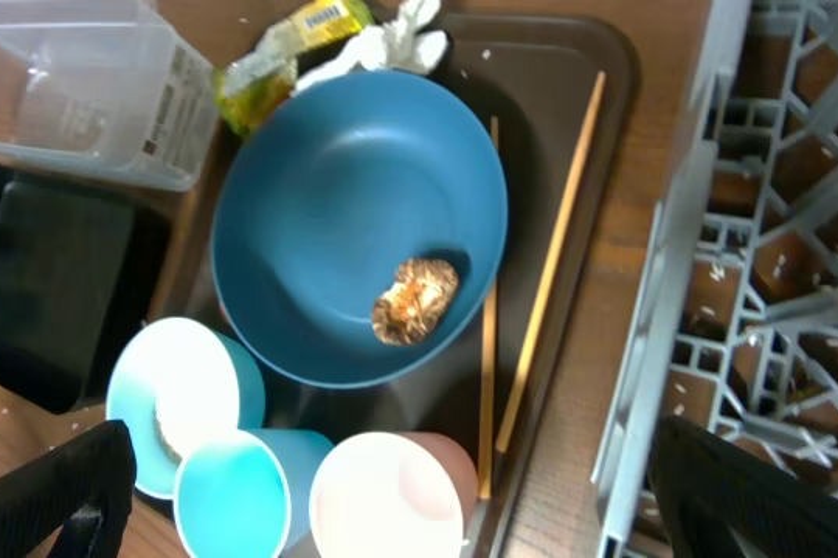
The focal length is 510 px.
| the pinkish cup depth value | 24 centimeters |
